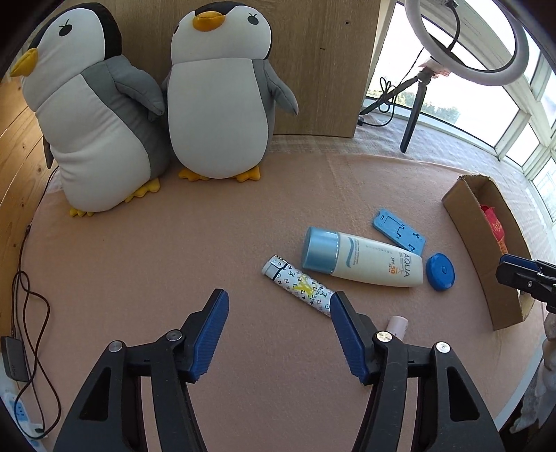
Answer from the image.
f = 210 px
Question: Depth estimate for the spot at (448, 323), please.
Options: 7.4 inches | 2.2 inches | 4.0 inches
Answer: 7.4 inches

Question: Depth estimate for the spot at (98, 239), please.
Options: 12.8 inches | 7.7 inches
Answer: 7.7 inches

Question: Depth estimate for the spot at (99, 182), please.
Options: 11.1 inches | 18.0 inches | 6.8 inches
Answer: 6.8 inches

Question: Depth estimate for the spot at (381, 310), please.
Options: 7.6 inches | 4.8 inches
Answer: 7.6 inches

Question: Depth estimate for the spot at (322, 286), please.
Options: 15.9 inches | 7.6 inches | 3.6 inches | 1.7 inches
Answer: 7.6 inches

Question: Depth estimate for the spot at (137, 187), please.
Options: 8.7 inches | 5.6 inches
Answer: 8.7 inches

Question: 10 inches: is the spot at (287, 291) farther than that from the camera?
Options: Yes | No
Answer: No

Question: How far are the spot at (98, 239) and the spot at (448, 323) from each other?
Options: 11.1 inches | 17.7 inches | 28.3 inches | 45.4 inches
Answer: 17.7 inches

